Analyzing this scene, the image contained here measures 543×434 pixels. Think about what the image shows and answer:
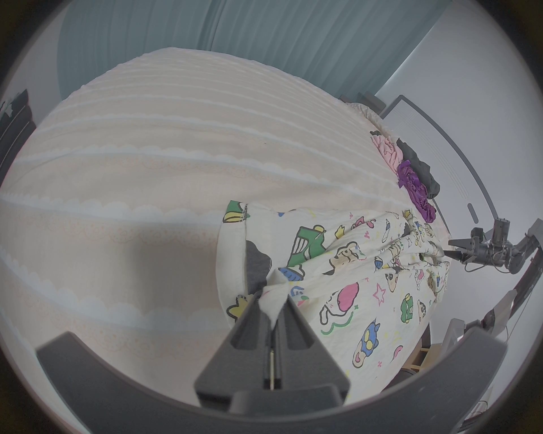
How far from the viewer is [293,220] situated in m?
0.132

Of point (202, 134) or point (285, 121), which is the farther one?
point (285, 121)

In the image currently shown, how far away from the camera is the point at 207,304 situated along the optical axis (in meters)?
0.087

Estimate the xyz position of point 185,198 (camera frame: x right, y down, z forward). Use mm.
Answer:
(-75, -16, 118)

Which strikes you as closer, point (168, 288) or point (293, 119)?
point (168, 288)

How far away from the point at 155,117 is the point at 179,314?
0.241m

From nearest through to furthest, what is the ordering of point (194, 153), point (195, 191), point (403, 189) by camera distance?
point (195, 191)
point (194, 153)
point (403, 189)

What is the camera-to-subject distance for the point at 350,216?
0.161 meters

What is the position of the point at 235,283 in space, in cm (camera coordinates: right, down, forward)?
(-2.5, 4.6, 9.6)

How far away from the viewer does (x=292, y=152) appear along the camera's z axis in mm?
218

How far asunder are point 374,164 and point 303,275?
0.469 m

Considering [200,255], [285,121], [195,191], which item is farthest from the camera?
[285,121]

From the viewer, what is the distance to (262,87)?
35.4cm

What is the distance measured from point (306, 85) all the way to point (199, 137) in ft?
3.064

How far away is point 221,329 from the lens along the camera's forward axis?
0.268 ft

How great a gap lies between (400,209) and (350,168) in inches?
7.65

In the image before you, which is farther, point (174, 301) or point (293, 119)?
point (293, 119)

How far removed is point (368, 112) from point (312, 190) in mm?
1379

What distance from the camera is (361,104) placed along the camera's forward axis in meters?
1.002

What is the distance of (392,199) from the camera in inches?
12.37

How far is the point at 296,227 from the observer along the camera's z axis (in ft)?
0.424

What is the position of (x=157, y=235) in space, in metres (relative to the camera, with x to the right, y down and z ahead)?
(-0.086, 0.014, 0.095)

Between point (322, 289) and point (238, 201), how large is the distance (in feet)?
0.343
